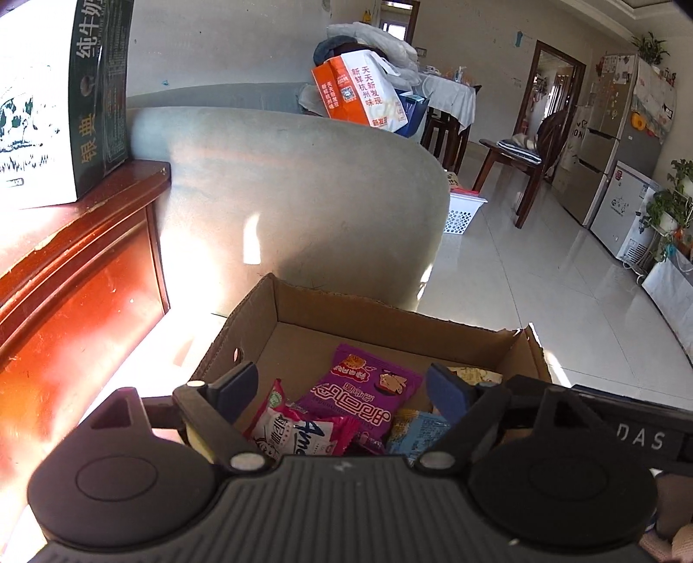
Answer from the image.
The distance between the lens and the grey sofa near (299,199) is 0.29 meters.
A straight line from the spot at (448,101) to the open cardboard box near (381,321) would be 2.14 meters long.
Straight-line distance, the orange bag near (360,95) to the blue pack near (418,433): 1.09 meters.
Checking the red wooden cabinet near (74,295) against the open cardboard box near (381,321), the farther from the camera turns out to be the open cardboard box.
The z-distance from the camera to the purple snack pack near (368,390) is 0.27 meters.
As the crow flies, the grey sofa near (299,199) to the red wooden cabinet near (74,295) is 0.23 meters.
In this photo, of the orange bag near (360,95) and the blue pack near (418,433), the one closer to the camera is the blue pack.
When the spot at (331,407) and the spot at (505,213) are compared by distance to the camera, the closer is the spot at (331,407).
